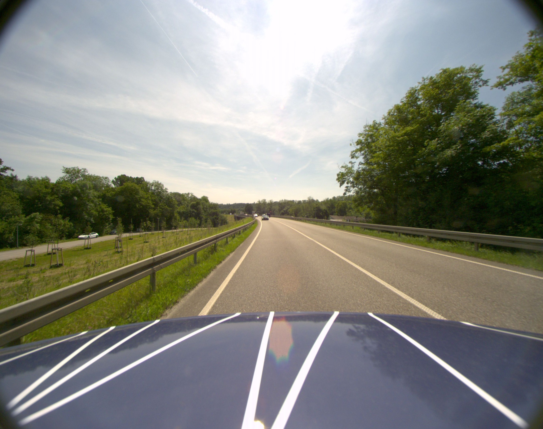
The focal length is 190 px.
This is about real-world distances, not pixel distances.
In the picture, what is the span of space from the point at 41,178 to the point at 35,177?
2.56 metres

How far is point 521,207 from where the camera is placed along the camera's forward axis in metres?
7.80

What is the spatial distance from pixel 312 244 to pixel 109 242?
47059mm

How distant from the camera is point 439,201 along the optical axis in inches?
453

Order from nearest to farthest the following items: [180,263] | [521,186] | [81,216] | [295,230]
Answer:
[180,263]
[521,186]
[295,230]
[81,216]

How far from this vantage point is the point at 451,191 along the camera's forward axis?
35.8 ft

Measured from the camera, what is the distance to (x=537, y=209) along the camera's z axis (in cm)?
732

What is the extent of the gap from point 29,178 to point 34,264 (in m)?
32.7

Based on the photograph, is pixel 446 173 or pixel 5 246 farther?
pixel 5 246

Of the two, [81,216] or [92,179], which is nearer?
[81,216]

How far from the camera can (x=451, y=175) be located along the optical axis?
1090 centimetres

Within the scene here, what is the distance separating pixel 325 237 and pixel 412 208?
268 inches

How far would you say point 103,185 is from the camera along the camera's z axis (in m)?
63.8

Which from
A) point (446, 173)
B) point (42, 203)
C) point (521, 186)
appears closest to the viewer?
point (521, 186)

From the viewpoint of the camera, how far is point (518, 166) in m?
9.61

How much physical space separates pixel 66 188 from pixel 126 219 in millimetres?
27991

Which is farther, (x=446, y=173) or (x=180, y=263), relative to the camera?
(x=446, y=173)

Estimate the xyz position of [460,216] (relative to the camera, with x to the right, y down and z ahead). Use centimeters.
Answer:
(973, -2, 988)

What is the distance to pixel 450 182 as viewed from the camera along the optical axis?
477 inches

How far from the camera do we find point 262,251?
28.0 ft

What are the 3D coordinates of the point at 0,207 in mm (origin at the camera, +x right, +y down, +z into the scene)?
(-47384, -1644, 33184)

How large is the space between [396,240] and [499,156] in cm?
612

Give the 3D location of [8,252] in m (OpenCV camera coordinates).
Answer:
(-39.58, 5.33, 28.52)
